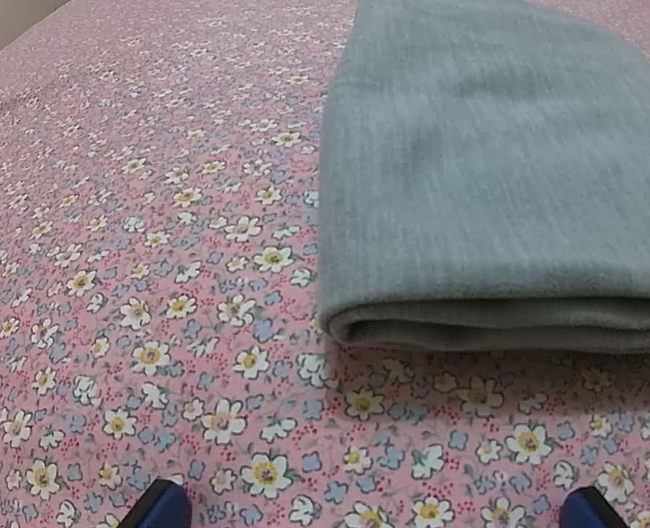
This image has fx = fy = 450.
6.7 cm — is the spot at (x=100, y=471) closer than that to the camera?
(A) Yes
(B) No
(B) No
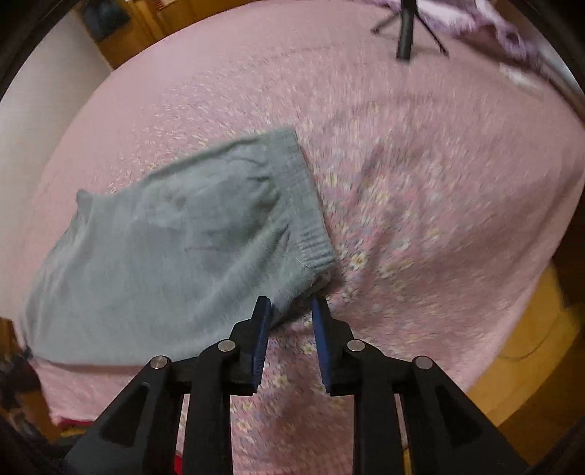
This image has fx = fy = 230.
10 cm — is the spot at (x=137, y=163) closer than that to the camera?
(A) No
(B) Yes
(A) No
